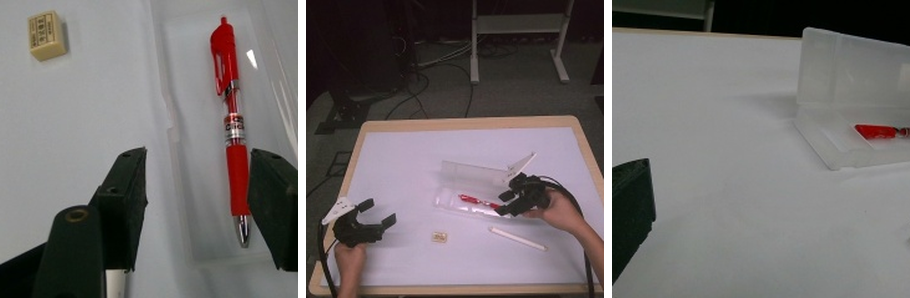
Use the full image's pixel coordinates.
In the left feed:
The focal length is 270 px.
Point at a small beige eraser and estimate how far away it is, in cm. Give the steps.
Location: (45, 35)
Edges: (29, 40), (63, 31)
Size in the image = sqrt((63 - 29)^2 + (40 - 31)^2) = 35 px
Actual size: about 2.5 cm
Distance = focal length * actual size / size in the image = 270 * 2.5 / 35 = 19.3 cm
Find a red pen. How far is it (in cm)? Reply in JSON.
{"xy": [232, 124], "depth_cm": 15.4}
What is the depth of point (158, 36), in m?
0.20
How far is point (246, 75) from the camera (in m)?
0.18
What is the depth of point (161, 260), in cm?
14.7
